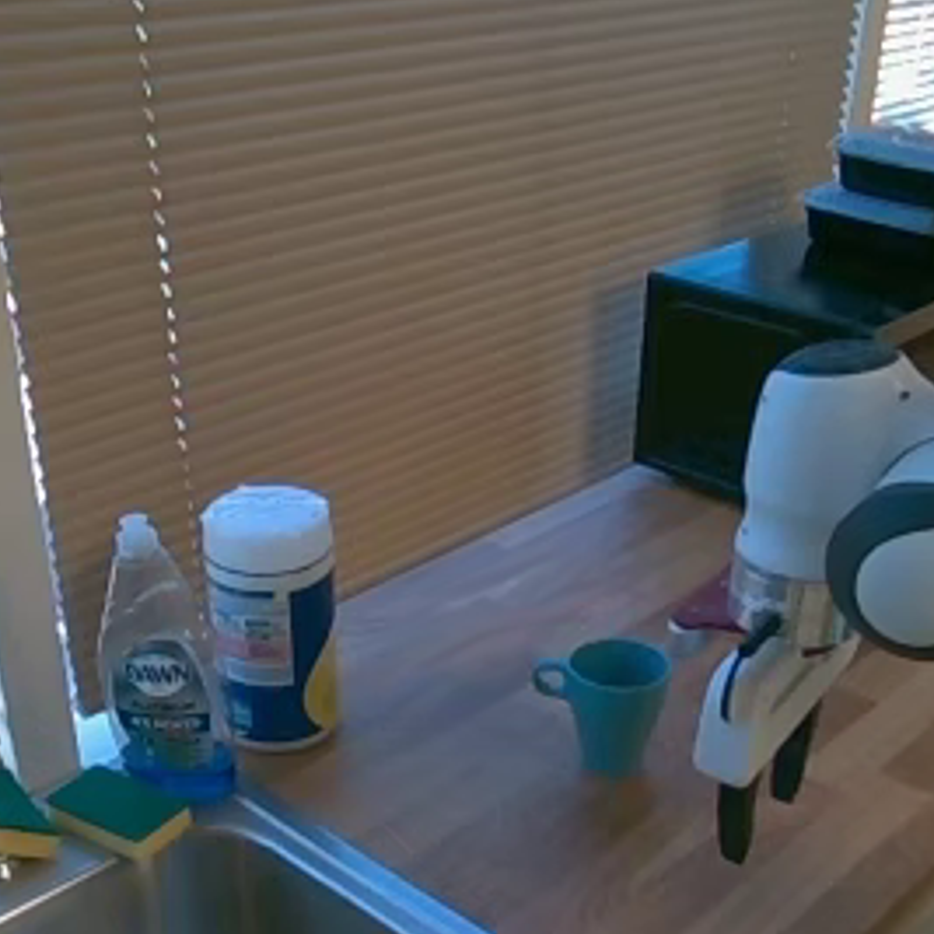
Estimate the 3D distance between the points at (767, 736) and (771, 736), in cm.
0.7
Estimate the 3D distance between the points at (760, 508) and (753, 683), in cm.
10.6
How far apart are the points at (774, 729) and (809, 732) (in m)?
0.11
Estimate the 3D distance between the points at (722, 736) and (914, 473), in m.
0.20
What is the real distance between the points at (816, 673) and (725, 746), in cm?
11.2
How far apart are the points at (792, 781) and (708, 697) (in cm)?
19.4
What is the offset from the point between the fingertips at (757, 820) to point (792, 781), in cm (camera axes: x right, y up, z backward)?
3.0, 2.6, -1.8
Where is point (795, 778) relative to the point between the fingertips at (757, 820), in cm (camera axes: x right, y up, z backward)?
3.1, 2.9, -1.4
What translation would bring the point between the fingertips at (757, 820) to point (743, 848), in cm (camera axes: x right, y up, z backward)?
-2.1, -1.4, 4.4
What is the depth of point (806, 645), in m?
0.88
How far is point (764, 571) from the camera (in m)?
0.86
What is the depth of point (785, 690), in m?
0.90
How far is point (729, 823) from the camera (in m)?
0.95
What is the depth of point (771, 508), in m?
0.84
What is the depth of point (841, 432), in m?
0.80
